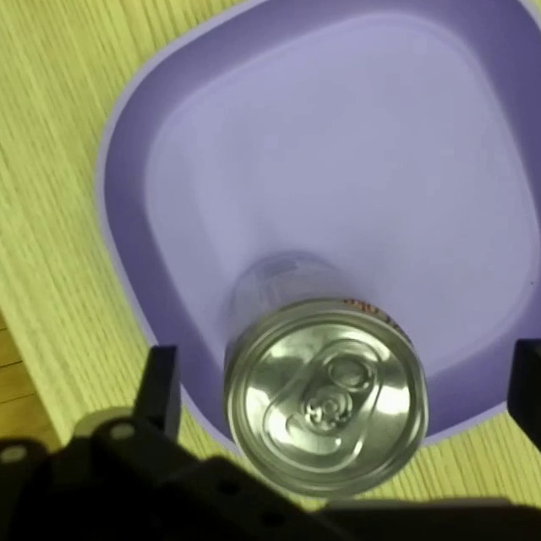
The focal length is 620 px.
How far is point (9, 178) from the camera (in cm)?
26.7
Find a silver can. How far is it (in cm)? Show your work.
Location: (323, 370)
Endpoints: (226, 371), (424, 380)
Span in the image = sqrt((424 - 226)**2 + (380 - 371)**2) = 198 px
Actual span ~ 5.3 cm
Distance = focal length * actual span / span in the image = 620 * 5.3 / 198 = 16.6 cm
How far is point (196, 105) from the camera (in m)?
0.258
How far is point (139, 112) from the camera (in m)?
0.245
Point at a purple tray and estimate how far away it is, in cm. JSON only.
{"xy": [357, 132], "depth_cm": 26.0}
